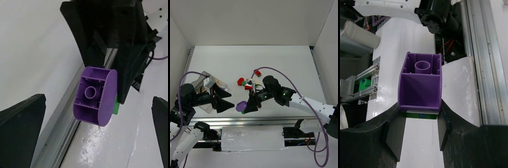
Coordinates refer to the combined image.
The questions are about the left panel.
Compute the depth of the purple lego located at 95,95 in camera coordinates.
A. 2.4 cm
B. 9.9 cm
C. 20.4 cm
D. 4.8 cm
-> C. 20.4 cm
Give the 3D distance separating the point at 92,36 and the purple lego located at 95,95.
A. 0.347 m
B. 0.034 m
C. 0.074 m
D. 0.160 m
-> C. 0.074 m
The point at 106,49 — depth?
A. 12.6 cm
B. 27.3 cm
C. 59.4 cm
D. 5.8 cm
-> B. 27.3 cm
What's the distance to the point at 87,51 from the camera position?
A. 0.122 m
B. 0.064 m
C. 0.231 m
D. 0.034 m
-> C. 0.231 m
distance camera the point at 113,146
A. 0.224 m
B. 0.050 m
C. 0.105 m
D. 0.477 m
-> D. 0.477 m
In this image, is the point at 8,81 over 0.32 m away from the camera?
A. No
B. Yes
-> B. Yes
